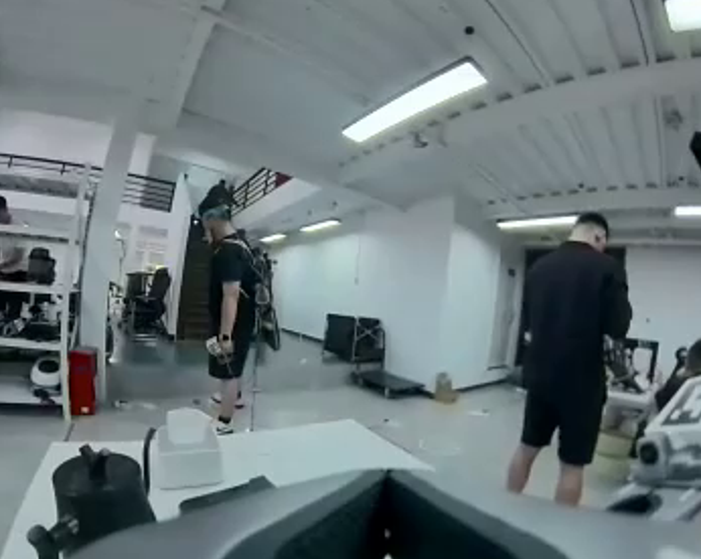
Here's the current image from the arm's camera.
Q1. Compute the depth of the spot at <600, 250> in camera coordinates.
[A] 3.68 m
[B] 6.43 m
[C] 1.20 m
[D] 2.10 m
A1. [C]

Q2. Is the spot at <519, 163> or is the spot at <343, 167> the farther one from the camera?
[A] the spot at <343, 167>
[B] the spot at <519, 163>
A2. [A]

Q3. What's the camera's distance to the spot at <181, 448>?
[A] 0.24 m
[B] 0.12 m
[C] 0.50 m
A3. [C]

Q4. Depth estimate for the spot at <96, 314>, please.
[A] 4.36 m
[B] 1.29 m
[C] 2.37 m
A4. [C]

Q5. For the spot at <473, 316> and the spot at <116, 383>, whose distance to the camera is larger?
[A] the spot at <473, 316>
[B] the spot at <116, 383>
A5. [A]

Q6. The spot at <600, 250> and the spot at <96, 314>: distance?
[A] 3.72 m
[B] 1.91 m
[C] 7.26 m
A6. [A]

Q7. Distance, the spot at <473, 316> to the spot at <343, 167>?
[A] 2.75 m
[B] 13.01 m
[C] 5.98 m
[D] 1.27 m
A7. [A]

